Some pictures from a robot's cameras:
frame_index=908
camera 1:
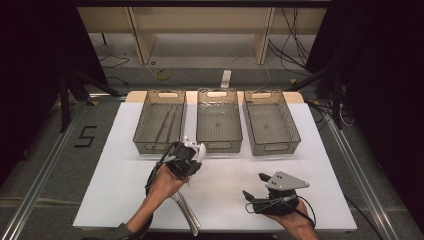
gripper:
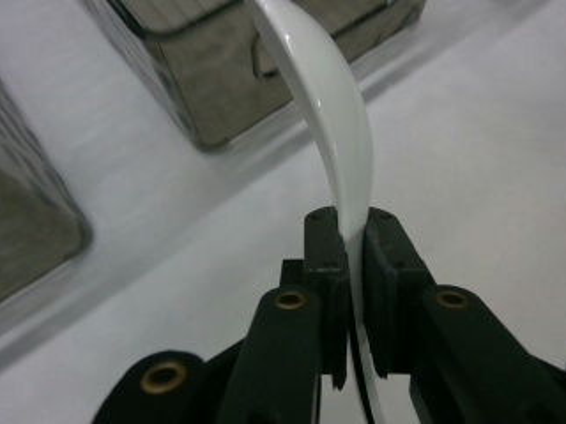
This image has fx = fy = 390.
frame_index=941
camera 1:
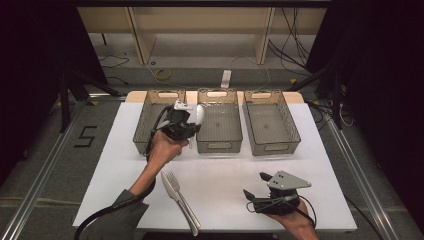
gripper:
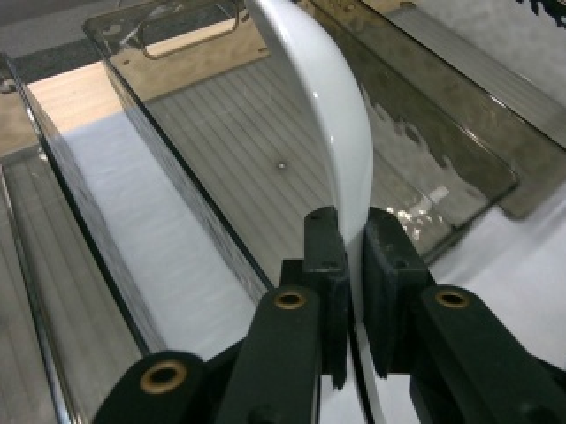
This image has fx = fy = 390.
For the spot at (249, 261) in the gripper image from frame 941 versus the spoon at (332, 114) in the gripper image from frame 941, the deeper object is the spot at (249, 261) in the gripper image from frame 941.
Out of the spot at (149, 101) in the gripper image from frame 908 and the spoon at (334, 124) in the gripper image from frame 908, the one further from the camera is the spot at (149, 101) in the gripper image from frame 908.
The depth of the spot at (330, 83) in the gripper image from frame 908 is 9.5 centimetres.
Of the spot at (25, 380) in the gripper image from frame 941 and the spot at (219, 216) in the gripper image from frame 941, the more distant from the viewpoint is the spot at (25, 380) in the gripper image from frame 941.
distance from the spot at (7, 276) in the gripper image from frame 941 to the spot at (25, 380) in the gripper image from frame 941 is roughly 6.8 centimetres
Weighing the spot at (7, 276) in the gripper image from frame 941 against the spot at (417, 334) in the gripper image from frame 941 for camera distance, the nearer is the spot at (417, 334) in the gripper image from frame 941.
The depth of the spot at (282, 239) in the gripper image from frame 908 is 17.3 centimetres.
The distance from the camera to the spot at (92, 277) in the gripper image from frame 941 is 25.1 centimetres.
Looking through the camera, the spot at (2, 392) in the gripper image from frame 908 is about 15.6 centimetres away.
